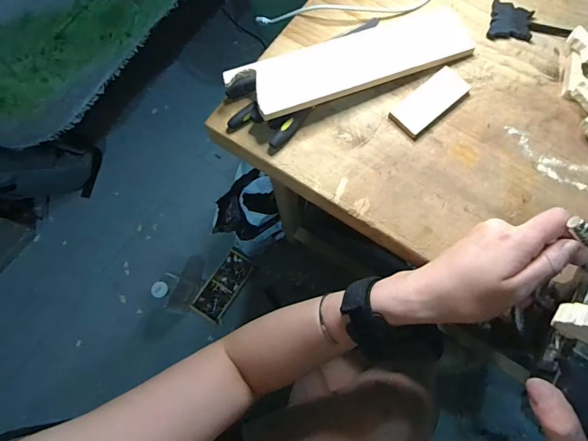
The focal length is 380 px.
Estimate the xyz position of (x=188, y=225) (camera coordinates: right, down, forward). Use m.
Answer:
(-0.267, 0.012, 0.968)

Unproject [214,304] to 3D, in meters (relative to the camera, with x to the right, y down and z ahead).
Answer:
(-0.189, 0.201, 0.908)

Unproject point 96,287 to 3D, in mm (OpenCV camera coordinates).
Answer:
(-488, 166, 951)

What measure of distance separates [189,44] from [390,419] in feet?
3.741

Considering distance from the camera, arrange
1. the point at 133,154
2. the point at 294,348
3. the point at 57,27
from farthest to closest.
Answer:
the point at 133,154 > the point at 57,27 > the point at 294,348

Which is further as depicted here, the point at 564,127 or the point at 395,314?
the point at 564,127

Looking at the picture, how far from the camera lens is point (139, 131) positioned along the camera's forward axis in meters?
1.074

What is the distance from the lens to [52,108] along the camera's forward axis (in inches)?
31.54

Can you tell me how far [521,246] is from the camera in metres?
0.250

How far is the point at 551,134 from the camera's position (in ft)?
1.163

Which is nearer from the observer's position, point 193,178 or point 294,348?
point 294,348

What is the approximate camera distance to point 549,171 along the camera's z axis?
0.342m

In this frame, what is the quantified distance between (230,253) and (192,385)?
24.69 inches

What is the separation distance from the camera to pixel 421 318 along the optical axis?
11.06 inches

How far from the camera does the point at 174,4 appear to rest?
92.4 cm

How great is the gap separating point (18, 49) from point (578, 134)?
0.861m

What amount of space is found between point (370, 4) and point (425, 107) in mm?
145

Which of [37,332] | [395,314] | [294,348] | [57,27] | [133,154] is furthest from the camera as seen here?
[133,154]

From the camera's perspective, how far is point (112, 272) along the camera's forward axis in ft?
3.140

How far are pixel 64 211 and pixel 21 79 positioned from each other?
0.386 meters

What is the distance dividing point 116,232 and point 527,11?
0.962 metres

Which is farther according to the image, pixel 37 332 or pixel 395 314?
pixel 37 332

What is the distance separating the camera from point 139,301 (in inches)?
36.48
